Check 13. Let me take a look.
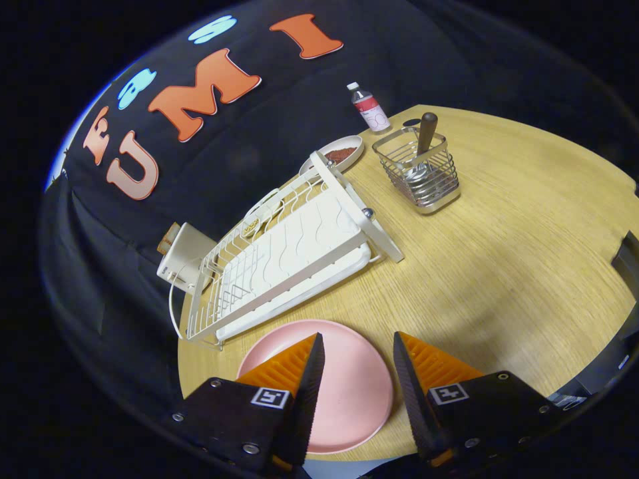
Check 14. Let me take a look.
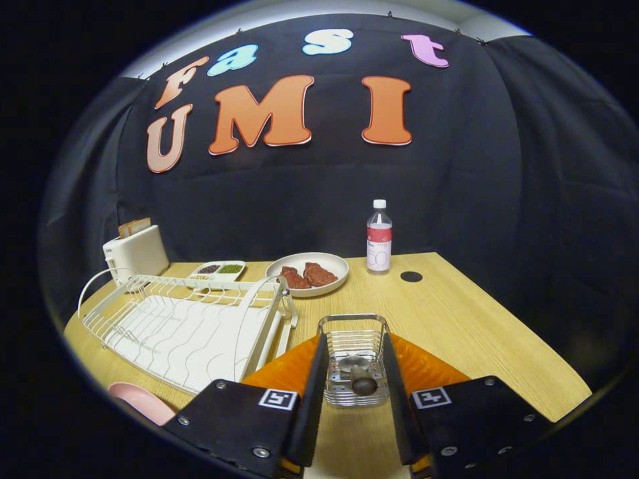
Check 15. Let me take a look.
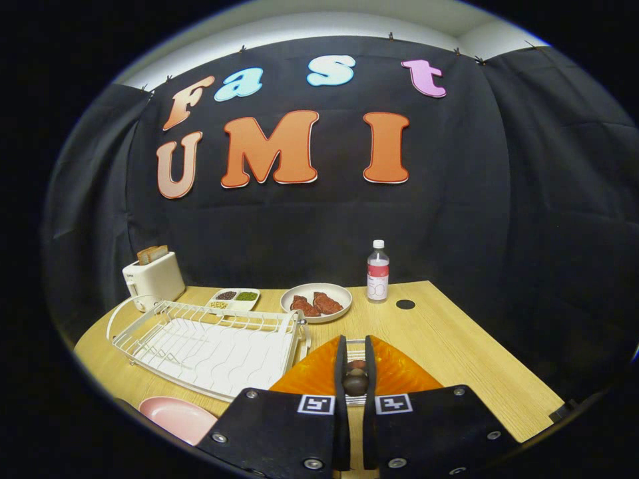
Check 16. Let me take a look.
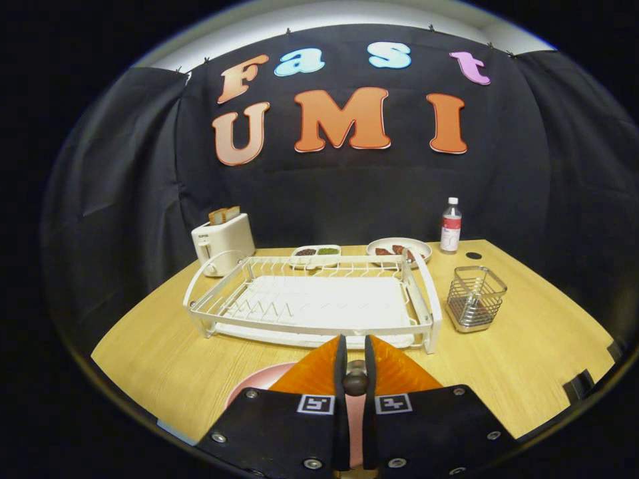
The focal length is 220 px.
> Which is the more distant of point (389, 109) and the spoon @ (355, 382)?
Point (389, 109)
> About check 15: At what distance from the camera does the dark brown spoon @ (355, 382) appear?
3.3 inches
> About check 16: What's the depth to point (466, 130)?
23.1 inches
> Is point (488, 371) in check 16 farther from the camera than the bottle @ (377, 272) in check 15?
No
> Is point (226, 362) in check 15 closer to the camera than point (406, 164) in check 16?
Yes
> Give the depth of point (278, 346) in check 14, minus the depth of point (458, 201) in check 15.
-15.1 inches
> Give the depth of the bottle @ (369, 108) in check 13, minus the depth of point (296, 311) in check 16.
2.5 inches
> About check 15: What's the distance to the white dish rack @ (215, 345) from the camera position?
14.6 inches
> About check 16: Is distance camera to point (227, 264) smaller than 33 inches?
Yes
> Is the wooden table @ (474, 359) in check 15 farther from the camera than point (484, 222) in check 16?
No
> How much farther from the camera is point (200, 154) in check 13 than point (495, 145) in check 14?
5.7 inches
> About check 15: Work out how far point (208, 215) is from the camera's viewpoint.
29.2 inches
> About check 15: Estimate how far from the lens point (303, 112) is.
25.0 inches
